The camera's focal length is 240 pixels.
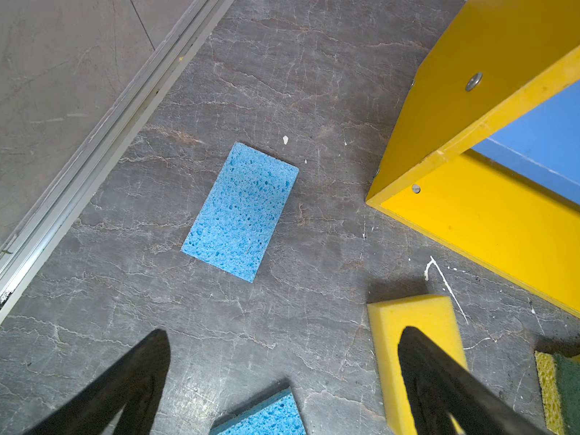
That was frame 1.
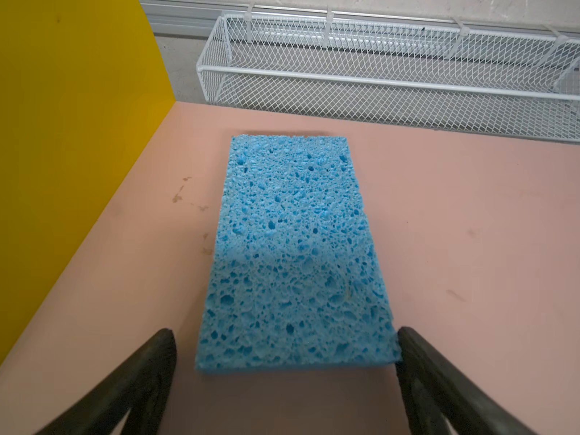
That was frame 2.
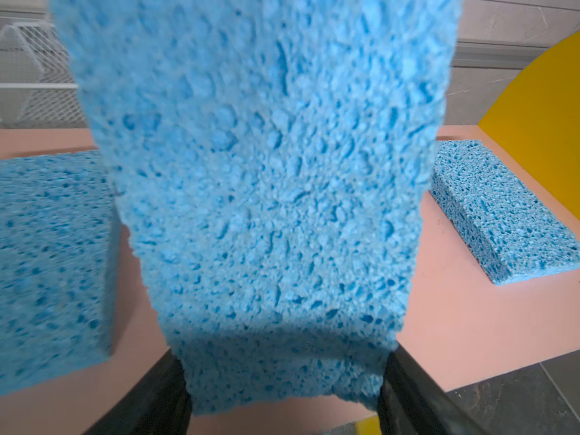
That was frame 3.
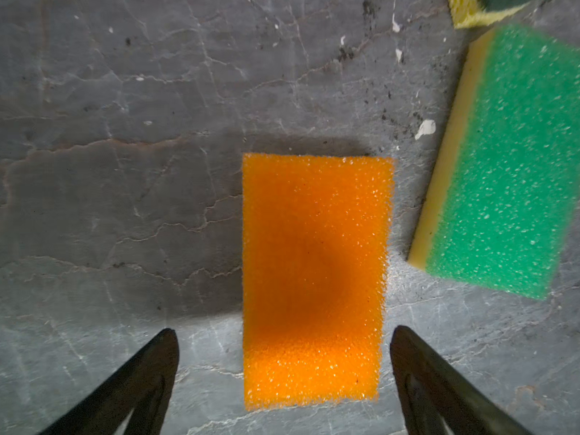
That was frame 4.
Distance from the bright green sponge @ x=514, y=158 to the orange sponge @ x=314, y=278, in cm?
I get 11.2 cm.

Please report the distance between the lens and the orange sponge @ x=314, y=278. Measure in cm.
I'd estimate 11.7 cm.

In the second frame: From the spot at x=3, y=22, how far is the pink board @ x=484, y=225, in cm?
They're about 22.9 cm apart.

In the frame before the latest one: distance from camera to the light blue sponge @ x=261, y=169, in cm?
I'd say 5.4 cm.

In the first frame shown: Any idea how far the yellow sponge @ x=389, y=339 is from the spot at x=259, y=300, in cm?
I'd say 12.2 cm.

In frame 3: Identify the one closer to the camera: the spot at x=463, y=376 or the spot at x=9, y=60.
The spot at x=463, y=376 sits closer.

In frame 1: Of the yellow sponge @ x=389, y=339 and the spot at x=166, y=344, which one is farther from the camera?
It's the yellow sponge @ x=389, y=339.

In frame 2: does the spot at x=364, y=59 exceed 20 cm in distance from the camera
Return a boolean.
true

